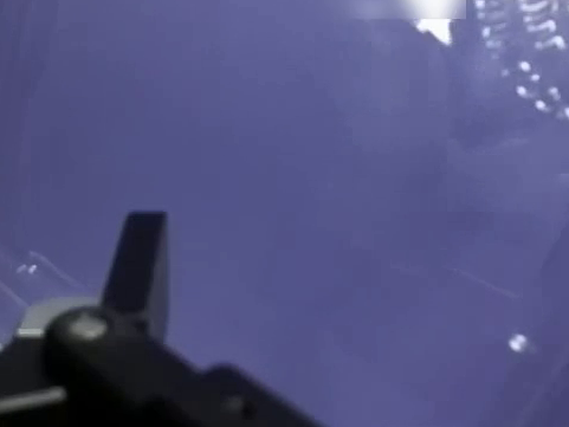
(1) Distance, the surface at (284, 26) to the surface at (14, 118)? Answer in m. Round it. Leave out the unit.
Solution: 0.09
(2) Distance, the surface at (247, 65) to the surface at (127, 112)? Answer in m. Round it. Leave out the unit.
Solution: 0.04
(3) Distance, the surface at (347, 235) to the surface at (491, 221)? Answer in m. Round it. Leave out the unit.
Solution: 0.03
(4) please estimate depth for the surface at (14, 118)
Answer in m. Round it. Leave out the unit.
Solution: 0.25
